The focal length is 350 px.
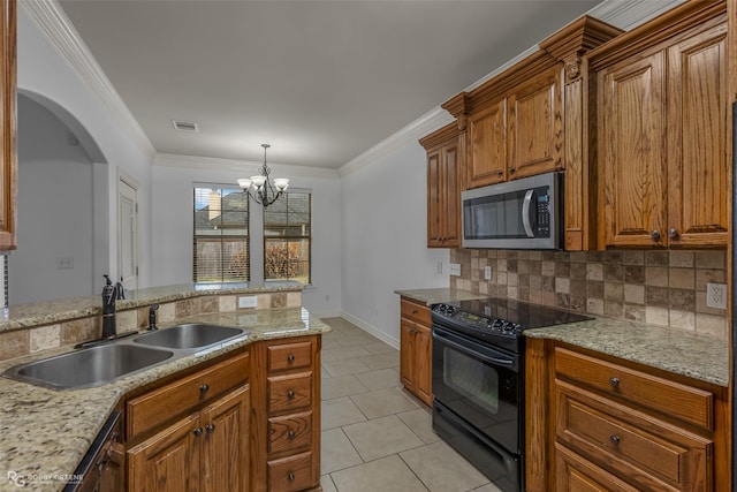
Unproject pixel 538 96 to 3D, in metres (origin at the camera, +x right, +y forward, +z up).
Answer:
(1.05, 2.19, 0.93)

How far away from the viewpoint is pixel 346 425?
2.74 m

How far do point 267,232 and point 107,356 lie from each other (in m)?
4.60

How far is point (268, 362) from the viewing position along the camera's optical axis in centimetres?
184

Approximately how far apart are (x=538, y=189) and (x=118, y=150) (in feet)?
13.0

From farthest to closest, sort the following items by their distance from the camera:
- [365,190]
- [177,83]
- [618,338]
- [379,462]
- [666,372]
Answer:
1. [365,190]
2. [177,83]
3. [379,462]
4. [618,338]
5. [666,372]

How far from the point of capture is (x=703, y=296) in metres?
1.74

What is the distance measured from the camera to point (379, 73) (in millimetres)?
2877

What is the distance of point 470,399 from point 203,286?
1.97 meters

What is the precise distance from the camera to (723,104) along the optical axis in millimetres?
1430

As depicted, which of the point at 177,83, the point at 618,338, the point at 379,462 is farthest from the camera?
the point at 177,83

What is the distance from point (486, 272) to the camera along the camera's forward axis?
10.3 feet

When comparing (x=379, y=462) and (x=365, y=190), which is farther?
(x=365, y=190)

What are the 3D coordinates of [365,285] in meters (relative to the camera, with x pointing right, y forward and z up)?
(-0.05, 5.59, -0.62)

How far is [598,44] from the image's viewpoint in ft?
6.33

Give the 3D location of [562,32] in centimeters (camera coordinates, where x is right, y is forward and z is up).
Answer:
(104, 190, 114)

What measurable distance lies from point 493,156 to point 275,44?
5.65 feet

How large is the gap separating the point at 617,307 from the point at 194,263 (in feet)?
18.4

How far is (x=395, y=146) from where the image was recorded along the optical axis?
15.3 feet

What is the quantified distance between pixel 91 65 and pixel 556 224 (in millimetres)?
3478

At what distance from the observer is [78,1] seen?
2047 mm

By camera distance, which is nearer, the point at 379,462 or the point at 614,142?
the point at 614,142

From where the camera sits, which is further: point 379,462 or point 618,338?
point 379,462
